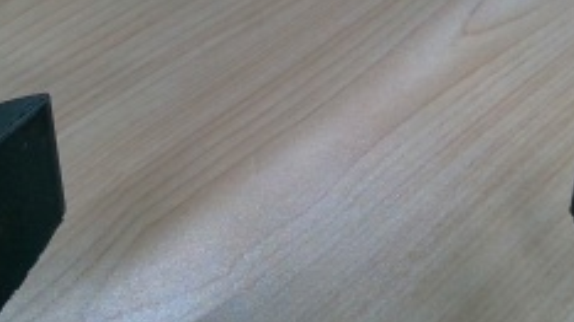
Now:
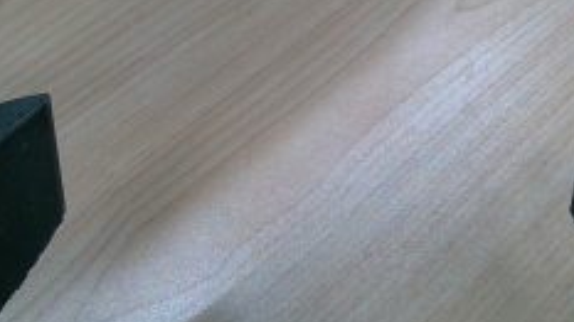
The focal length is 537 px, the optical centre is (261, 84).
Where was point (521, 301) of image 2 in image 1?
[522, 312]
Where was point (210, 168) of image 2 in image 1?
[219, 172]
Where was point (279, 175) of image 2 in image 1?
[288, 182]
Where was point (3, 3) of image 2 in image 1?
[11, 0]
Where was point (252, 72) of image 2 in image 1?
[262, 81]
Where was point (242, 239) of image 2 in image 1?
[251, 243]
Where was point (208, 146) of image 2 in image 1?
[217, 150]
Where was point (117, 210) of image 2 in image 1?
[125, 209]
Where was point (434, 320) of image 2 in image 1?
out of view
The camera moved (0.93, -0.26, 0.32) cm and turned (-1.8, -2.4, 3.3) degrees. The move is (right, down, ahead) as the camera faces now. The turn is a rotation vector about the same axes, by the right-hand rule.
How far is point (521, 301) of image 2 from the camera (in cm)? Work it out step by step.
Match in image 1: (522, 312)
Lens distortion: small
With the camera's turn undone = (522, 312) rotated by (1.8, 2.4, -3.3) degrees = (559, 281)
Parallax in x = 559 - 521 = 38 px
Pixels from centre = 559 - 261 = 298 px
Depth = (focal length · move right - pixels from centre · move ahead) / parallax = (537 · 0.93 - 298 · 0.32) / 38 = (499.41 - 95.36) / 38 = 404.05 / 38 = 10.6 cm
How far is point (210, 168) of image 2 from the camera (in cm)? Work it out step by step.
Match in image 1: (219, 172)
Lens distortion: small
With the camera's turn undone = (219, 172) rotated by (1.8, 2.4, -3.3) degrees = (246, 156)
Parallax in x = 246 - 210 = 36 px
Pixels from centre = 246 - 261 = -15 px
Depth = (focal length · move right - pixels from centre · move ahead) / parallax = (537 · 0.93 - (-15) · 0.32) / 36 = (499.41 - (-4.8)) / 36 = 504.21 / 36 = 14.0 cm
